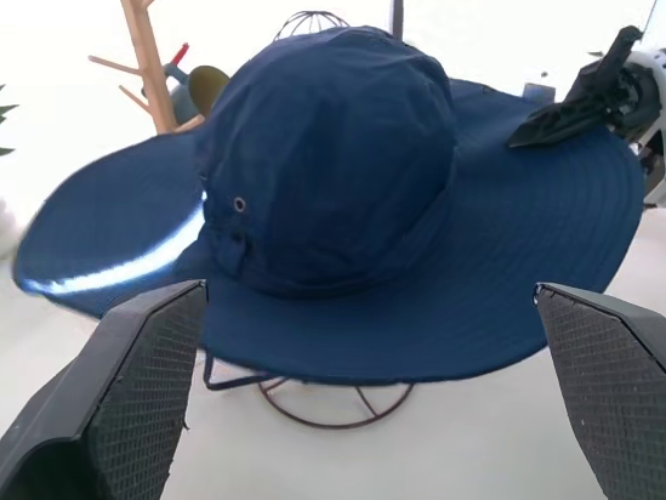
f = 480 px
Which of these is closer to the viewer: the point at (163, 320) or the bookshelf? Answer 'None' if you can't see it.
None
Assess if the wooden peg tree is at a larger distance from the camera than the point at (346, 279). (yes/no)
Answer 'None' if you can't see it.
yes
